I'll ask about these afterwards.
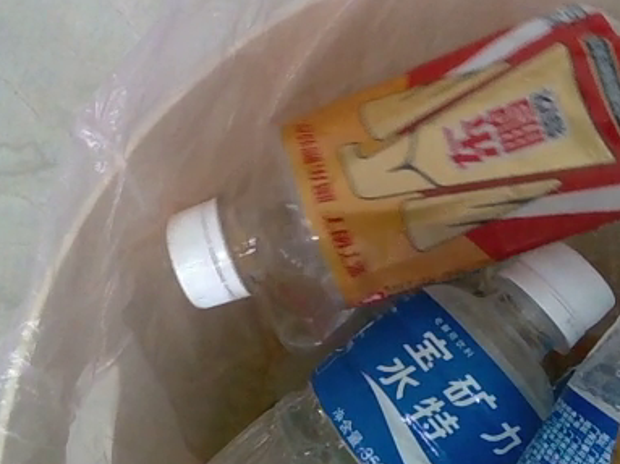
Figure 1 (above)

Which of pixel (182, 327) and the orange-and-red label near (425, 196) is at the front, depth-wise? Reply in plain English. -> Of the two, pixel (182, 327) and the orange-and-red label near (425, 196), the one nearest the camera is the orange-and-red label near (425, 196).
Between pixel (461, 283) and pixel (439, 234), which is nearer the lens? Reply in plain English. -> Between pixel (439, 234) and pixel (461, 283), the one that comes first in depth is pixel (439, 234).
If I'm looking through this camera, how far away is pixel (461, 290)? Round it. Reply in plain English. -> Measured from the camera, pixel (461, 290) is 8 in away.
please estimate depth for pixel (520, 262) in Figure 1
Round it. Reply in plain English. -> The camera is separated from pixel (520, 262) in Figure 1 by 8 in.
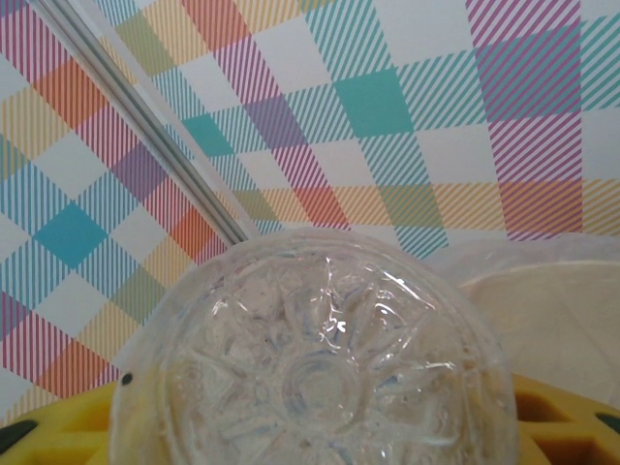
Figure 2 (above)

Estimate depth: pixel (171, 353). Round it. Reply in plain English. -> The z-distance from the camera to pixel (171, 353) is 3 in.
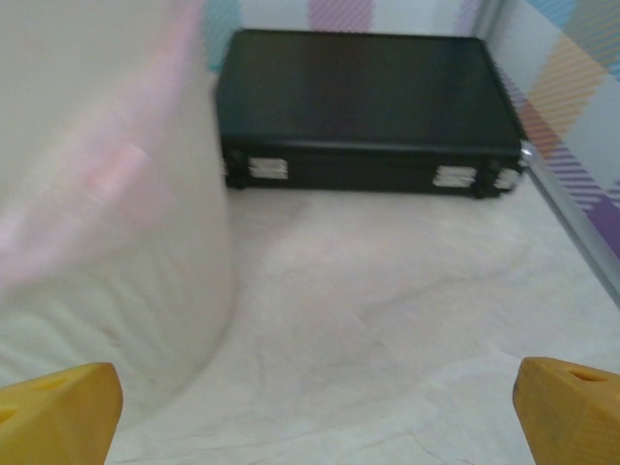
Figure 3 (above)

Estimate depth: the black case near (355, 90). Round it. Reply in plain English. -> The black case near (355, 90) is at a depth of 15 in.
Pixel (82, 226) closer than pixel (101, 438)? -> No.
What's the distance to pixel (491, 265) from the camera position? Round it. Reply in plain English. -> The range from the camera to pixel (491, 265) is 14 in.
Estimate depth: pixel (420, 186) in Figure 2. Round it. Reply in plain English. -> Along the camera's viewing axis, pixel (420, 186) in Figure 2 is 22 in out.
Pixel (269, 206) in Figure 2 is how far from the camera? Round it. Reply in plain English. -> The camera is separated from pixel (269, 206) in Figure 2 by 31 in.
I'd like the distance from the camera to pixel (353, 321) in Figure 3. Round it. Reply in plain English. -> Pixel (353, 321) in Figure 3 lies at roughly 12 in from the camera.
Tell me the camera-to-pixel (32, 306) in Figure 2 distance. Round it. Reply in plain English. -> The distance between the lens and pixel (32, 306) in Figure 2 is 25 in.
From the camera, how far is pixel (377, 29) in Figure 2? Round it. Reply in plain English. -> The z-distance from the camera to pixel (377, 29) in Figure 2 is 16 in.
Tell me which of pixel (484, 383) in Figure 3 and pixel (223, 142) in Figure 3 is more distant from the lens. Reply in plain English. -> Out of pixel (484, 383) in Figure 3 and pixel (223, 142) in Figure 3, the one further from the camera is pixel (223, 142) in Figure 3.
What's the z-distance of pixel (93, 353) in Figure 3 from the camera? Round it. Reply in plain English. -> Measured from the camera, pixel (93, 353) in Figure 3 is 6 in away.
